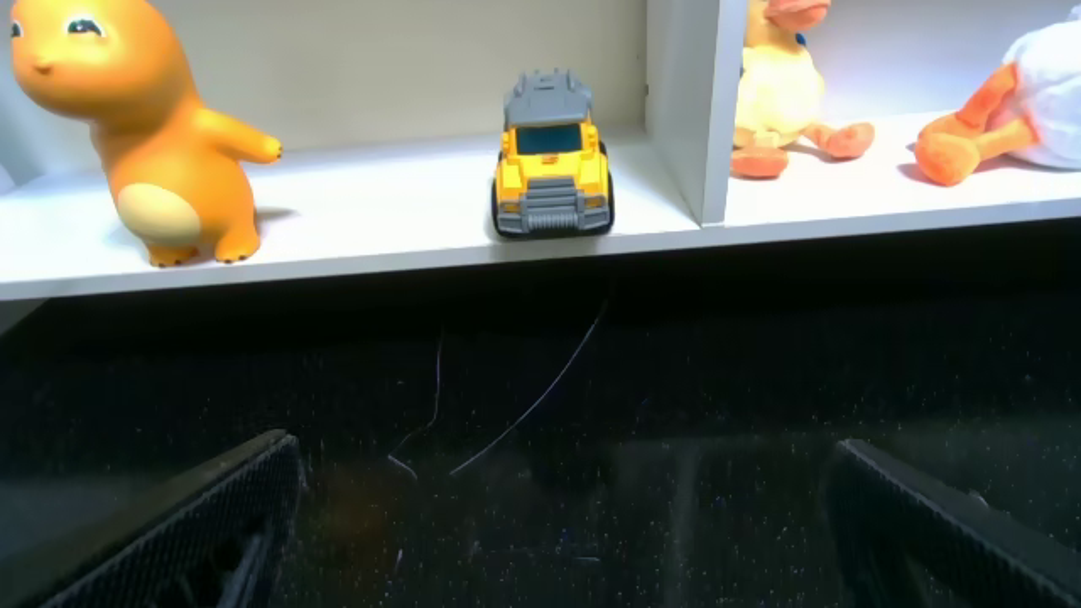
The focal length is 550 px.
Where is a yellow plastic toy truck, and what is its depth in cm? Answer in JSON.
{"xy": [553, 201], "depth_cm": 28.1}
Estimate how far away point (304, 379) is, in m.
0.369
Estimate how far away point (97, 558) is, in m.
0.058
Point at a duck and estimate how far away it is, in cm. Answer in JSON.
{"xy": [782, 83], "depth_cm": 34.0}
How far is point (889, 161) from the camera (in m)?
0.353
